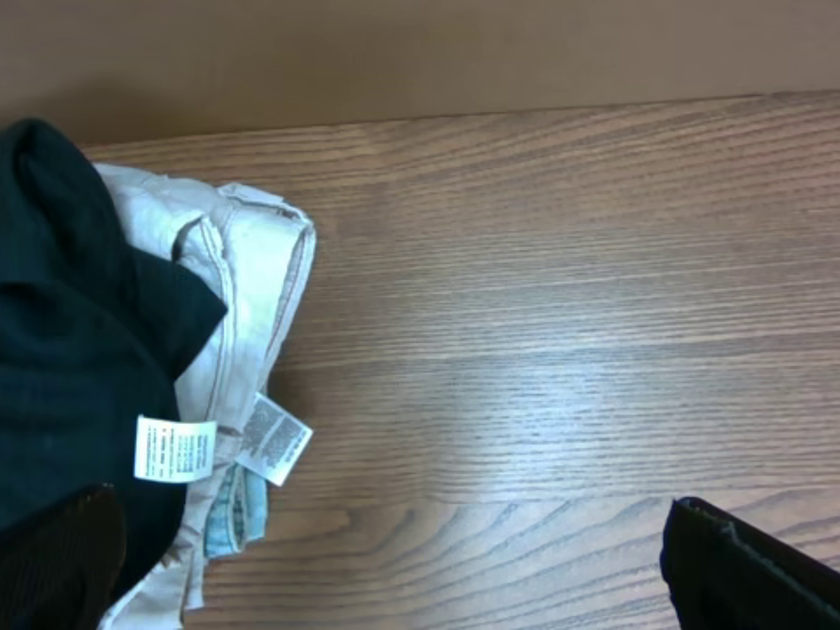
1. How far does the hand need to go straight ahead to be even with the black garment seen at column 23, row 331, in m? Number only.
0.126
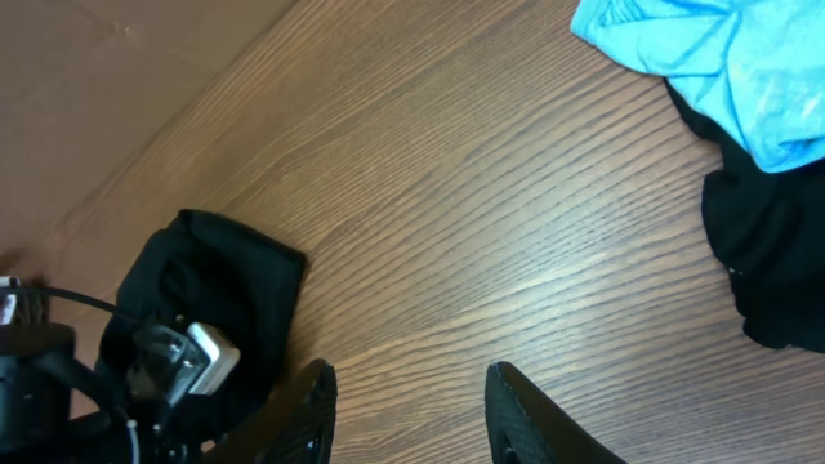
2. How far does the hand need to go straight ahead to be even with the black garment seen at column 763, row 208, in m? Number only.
0.148
